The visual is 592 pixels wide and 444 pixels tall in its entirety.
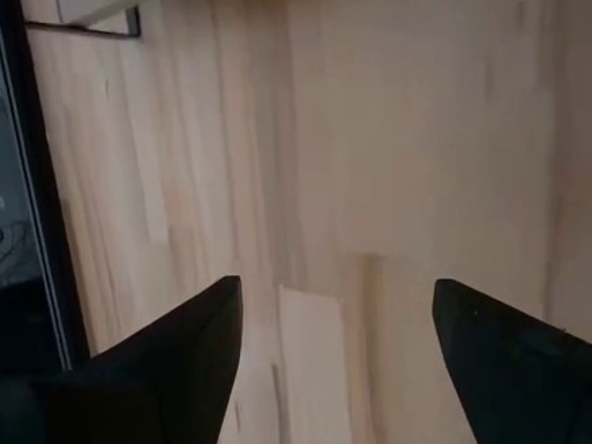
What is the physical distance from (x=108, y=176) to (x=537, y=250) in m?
0.295

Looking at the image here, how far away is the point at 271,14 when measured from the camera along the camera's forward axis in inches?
8.36

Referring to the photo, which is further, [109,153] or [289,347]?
[109,153]

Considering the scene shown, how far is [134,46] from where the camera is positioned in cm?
28.4

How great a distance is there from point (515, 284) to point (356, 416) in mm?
116

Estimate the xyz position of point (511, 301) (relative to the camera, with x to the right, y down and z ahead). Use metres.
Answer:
(0.086, 0.032, 0.171)

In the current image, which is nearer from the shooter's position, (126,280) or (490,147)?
(490,147)

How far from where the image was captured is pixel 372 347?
0.711 ft

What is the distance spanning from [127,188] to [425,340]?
9.27 inches

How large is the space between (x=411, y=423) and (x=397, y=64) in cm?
16.8

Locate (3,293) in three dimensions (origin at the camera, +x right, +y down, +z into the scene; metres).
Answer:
(-1.437, 0.352, 2.162)

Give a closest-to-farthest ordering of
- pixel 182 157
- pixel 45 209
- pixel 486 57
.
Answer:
pixel 486 57
pixel 182 157
pixel 45 209

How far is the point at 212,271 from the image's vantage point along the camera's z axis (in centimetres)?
28.2

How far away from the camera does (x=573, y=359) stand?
0.064 meters

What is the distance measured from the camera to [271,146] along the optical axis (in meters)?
0.229

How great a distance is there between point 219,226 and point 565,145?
7.37 inches

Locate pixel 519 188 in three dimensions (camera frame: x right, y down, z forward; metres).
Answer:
(0.084, -0.013, 0.160)

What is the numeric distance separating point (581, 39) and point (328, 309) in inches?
6.22

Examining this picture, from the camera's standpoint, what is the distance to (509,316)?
81mm

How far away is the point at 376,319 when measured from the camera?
0.694 feet

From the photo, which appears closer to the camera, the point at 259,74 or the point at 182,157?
the point at 259,74

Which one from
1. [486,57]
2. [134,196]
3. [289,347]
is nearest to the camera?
[486,57]

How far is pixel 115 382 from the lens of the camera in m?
0.058
